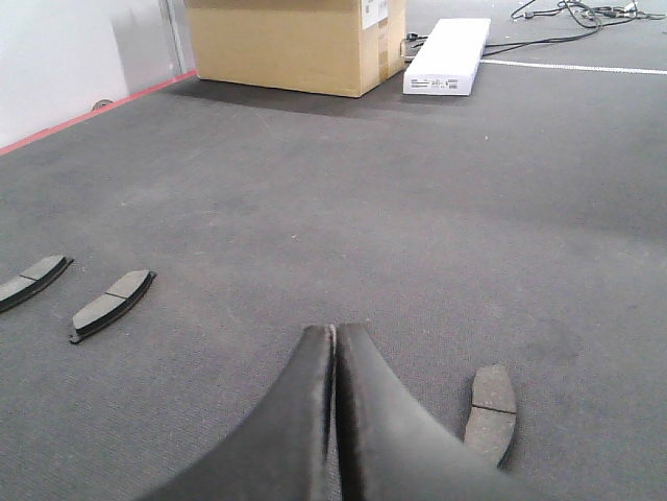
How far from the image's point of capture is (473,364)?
1.466 feet

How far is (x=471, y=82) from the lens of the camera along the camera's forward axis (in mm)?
1057

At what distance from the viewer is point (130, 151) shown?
914 millimetres

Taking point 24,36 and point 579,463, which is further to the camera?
point 24,36

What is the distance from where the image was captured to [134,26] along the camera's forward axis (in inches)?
48.43

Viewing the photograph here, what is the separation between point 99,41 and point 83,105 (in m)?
0.15

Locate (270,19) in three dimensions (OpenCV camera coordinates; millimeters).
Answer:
(-132, -458, 1099)

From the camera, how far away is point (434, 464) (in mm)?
71

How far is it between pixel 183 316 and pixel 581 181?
0.56m

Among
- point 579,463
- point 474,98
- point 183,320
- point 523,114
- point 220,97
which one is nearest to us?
point 579,463

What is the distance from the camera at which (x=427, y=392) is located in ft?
1.39

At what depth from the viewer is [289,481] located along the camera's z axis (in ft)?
0.22

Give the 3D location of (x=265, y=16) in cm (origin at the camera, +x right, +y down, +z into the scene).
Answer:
(-14.4, -46.6, 110.3)

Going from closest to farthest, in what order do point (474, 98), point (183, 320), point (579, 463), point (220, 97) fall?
point (579, 463) < point (183, 320) < point (474, 98) < point (220, 97)

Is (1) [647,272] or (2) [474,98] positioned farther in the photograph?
(2) [474,98]

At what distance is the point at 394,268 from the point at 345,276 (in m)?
0.06

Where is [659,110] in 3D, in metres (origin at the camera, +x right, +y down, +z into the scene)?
(0.595, -0.227, 0.942)

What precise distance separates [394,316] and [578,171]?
16.68 inches

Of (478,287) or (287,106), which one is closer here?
(478,287)

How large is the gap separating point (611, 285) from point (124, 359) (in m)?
0.48

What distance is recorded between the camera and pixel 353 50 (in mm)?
1048

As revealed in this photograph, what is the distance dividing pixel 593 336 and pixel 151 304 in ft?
1.43

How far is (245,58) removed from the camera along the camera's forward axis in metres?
1.19
